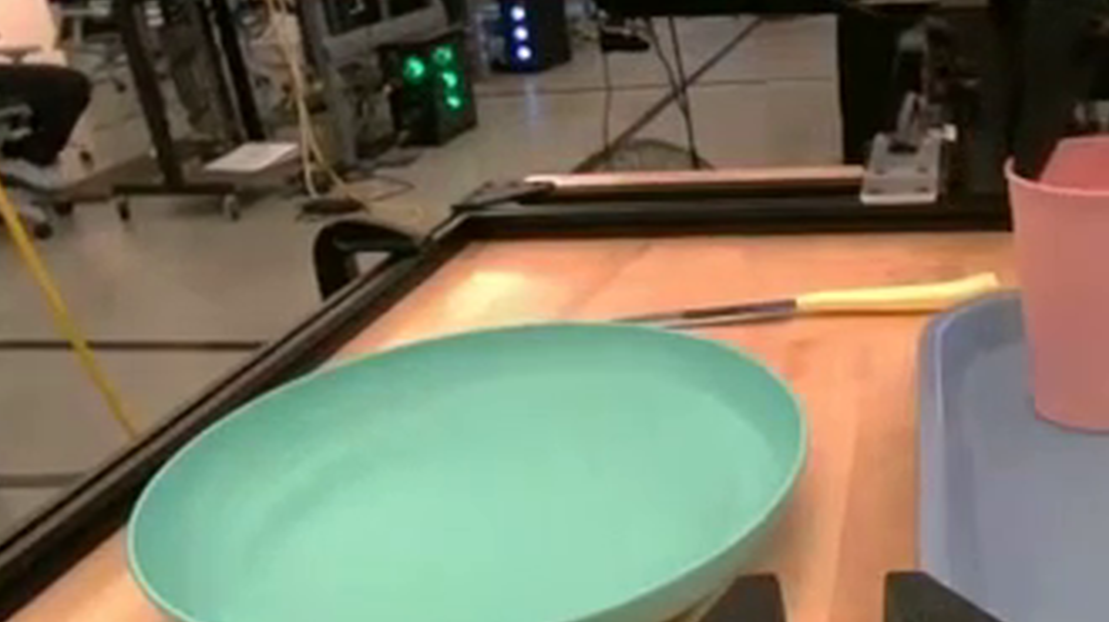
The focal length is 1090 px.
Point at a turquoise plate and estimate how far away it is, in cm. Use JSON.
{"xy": [482, 495], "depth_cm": 47.4}
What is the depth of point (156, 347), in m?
3.271
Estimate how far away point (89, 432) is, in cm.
307.0
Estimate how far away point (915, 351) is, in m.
0.576
